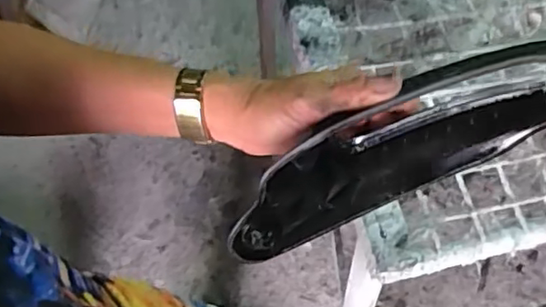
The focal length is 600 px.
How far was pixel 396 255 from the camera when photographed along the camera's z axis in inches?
25.61

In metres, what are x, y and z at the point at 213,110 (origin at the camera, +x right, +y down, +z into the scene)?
(-0.038, -0.027, 0.407)

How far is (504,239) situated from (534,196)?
71 millimetres

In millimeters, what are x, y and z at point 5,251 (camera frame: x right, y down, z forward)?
(-158, 59, 366)

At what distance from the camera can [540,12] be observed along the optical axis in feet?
2.82

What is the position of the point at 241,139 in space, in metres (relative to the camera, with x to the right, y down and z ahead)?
(-0.021, -0.009, 0.415)

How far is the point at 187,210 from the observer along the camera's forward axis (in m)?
1.64

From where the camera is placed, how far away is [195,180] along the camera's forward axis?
5.459ft

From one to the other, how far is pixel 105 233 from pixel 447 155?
4.439 ft

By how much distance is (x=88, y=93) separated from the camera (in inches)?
16.69

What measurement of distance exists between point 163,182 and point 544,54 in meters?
1.42

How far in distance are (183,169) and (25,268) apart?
1.29 m

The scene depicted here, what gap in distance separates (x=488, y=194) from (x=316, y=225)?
0.38 metres

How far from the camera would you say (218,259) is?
1.55 m

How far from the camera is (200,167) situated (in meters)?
1.66

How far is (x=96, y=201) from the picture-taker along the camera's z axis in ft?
5.36

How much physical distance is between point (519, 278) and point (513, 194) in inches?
35.27

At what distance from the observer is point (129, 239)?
1.58 meters
